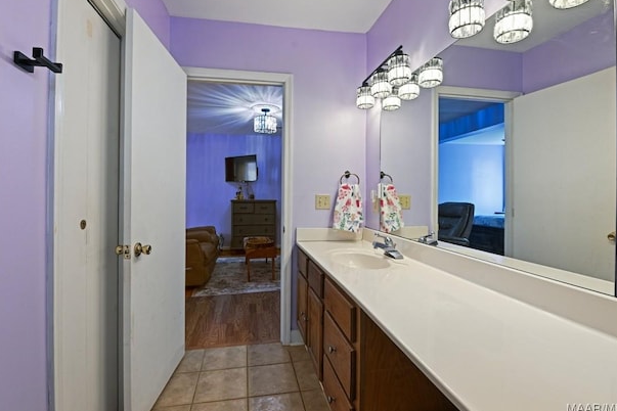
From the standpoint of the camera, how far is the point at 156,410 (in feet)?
4.84

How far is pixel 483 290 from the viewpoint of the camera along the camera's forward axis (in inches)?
42.7

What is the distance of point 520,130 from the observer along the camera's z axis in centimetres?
104

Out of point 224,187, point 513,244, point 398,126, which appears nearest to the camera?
point 513,244

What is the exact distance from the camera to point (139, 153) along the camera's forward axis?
1.32 meters

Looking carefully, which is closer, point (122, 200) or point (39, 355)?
point (39, 355)

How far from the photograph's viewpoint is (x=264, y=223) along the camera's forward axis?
5515 millimetres

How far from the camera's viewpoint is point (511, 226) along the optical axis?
1085 millimetres

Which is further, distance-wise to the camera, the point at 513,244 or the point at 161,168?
the point at 161,168

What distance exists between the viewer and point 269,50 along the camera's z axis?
2.10 meters

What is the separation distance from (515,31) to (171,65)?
174 cm

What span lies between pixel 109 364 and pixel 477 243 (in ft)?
5.95

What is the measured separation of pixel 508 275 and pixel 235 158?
205 inches

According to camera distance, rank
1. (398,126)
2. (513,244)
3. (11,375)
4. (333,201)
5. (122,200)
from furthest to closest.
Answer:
(333,201) > (398,126) > (122,200) > (513,244) > (11,375)

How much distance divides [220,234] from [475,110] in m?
5.21

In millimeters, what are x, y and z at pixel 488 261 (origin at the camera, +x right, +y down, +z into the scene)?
(720, 223, 1126)

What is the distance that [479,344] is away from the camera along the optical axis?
69cm

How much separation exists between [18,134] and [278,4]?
67.1 inches

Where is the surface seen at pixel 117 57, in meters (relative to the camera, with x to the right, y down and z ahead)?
(-0.97, -0.75, 1.38)

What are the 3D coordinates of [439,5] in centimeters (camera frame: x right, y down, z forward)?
(69, -105, 146)

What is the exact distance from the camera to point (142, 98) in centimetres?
135

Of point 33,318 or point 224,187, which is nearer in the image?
point 33,318

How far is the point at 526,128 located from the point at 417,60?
87 centimetres
